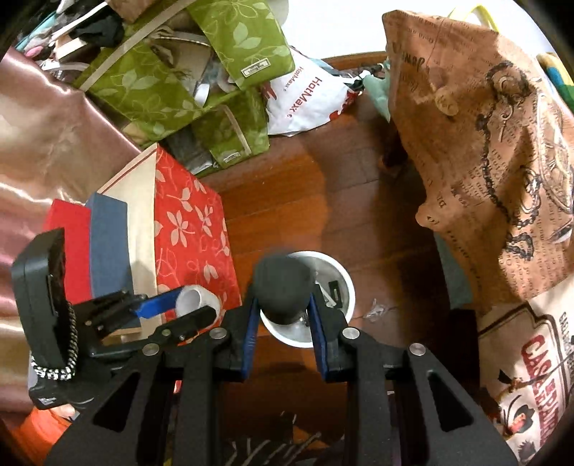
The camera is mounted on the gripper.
What's the distance to the white plastic bag near (x=305, y=104) from the camera position? [mm] -> 625 millimeters
How do the small crumpled scrap near (x=377, y=309) and the point at (x=124, y=305) compare, which is closer to the camera? -> The point at (x=124, y=305)
Assess if the red floral box near (x=187, y=233) is at a larger distance from the camera than the point at (x=292, y=172). Reply YES or NO. -> NO
How much depth separates the point at (x=321, y=263) from the point at (x=292, y=387)? [mm] -> 73 millimeters
Looking at this photo, what's the depth of the point at (x=394, y=266)? [mm] -> 532 millimeters
Would the point at (x=115, y=314) be farther from the viewpoint than the point at (x=113, y=214)? Reply YES or NO. -> NO
Calculate the distance from the white plastic bag near (x=305, y=104) to the point at (x=115, y=314). [mm] -> 730 millimeters
